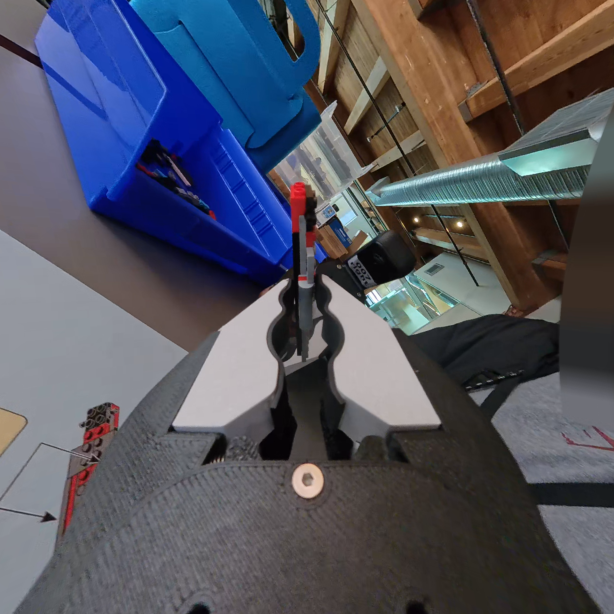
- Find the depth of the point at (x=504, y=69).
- 2.66 m
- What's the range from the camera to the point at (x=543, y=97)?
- 2.51 m
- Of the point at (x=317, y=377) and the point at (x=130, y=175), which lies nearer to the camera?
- the point at (x=130, y=175)
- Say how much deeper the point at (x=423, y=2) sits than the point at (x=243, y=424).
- 2.60 m
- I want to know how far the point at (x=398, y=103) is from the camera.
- 4.31 m
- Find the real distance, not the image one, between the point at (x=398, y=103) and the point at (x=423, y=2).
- 1.70 m
